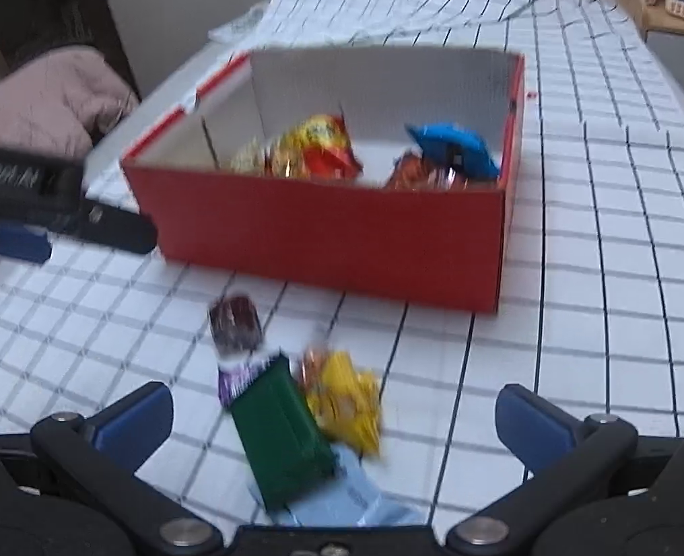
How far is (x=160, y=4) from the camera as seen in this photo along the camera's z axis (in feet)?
3.76

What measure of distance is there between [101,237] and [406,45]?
34.4cm

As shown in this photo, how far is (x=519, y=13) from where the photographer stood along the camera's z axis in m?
0.74

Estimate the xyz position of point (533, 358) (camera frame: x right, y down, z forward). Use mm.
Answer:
(124, 52, 305)

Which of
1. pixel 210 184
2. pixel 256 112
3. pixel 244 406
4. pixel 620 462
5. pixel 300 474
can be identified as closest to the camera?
pixel 620 462

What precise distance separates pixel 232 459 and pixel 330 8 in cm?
84.5

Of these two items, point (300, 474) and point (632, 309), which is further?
point (632, 309)

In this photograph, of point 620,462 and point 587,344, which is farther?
point 587,344

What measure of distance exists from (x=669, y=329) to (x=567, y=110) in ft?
1.04

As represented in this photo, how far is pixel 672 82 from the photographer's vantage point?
543 mm

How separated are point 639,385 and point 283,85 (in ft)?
1.40

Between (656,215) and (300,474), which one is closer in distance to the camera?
(300,474)

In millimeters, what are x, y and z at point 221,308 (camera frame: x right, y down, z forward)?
(-84, 21, 344)

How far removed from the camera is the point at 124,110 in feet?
3.65

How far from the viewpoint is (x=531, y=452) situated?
10.6 cm

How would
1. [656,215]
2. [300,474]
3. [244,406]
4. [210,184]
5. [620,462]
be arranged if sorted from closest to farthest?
[620,462] → [300,474] → [244,406] → [210,184] → [656,215]

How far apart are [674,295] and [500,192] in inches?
7.24

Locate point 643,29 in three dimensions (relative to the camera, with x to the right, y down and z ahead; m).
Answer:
(0.507, -0.415, 0.654)

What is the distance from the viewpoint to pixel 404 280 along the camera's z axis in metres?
0.33

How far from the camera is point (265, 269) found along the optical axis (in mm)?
381

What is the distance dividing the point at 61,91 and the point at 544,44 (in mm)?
1053

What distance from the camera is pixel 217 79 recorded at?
43.9 cm

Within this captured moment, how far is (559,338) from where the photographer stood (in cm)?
31.2
